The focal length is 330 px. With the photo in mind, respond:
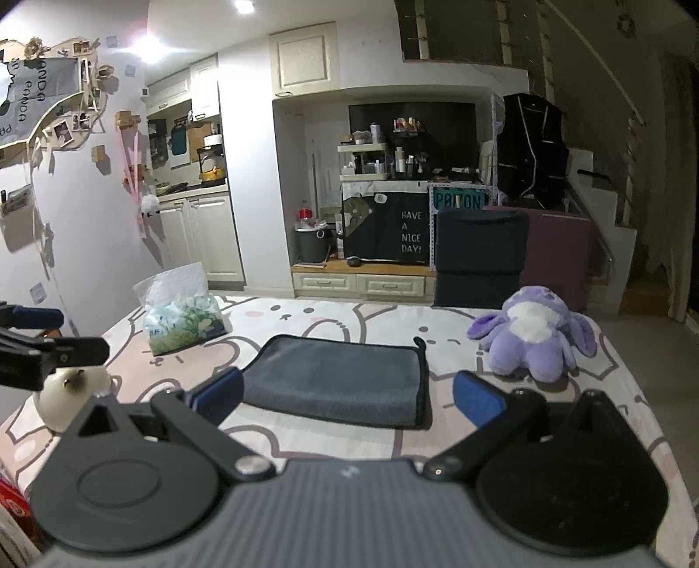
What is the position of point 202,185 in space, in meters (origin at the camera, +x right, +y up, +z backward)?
(-1.201, 0.909, -2.364)

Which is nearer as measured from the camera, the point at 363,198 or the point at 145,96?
the point at 145,96

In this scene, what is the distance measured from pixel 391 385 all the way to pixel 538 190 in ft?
6.035

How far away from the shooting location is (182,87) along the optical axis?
2015mm

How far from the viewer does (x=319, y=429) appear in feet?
1.397

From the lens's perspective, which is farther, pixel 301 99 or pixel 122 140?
pixel 301 99

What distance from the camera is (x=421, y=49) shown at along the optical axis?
60.51 inches

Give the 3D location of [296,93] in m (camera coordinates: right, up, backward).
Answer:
(-0.348, 1.337, -1.822)

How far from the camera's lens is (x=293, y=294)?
2.538m

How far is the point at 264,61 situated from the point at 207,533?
243.2 centimetres

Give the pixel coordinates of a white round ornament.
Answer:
[70, 391]

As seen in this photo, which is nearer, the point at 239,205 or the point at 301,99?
the point at 301,99

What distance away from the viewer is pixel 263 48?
1.693 meters

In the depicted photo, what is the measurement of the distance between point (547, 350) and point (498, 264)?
34.18 inches

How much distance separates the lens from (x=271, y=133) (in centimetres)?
199.5

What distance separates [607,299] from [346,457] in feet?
8.145

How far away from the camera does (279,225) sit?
229.9 centimetres

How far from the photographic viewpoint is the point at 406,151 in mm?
2048
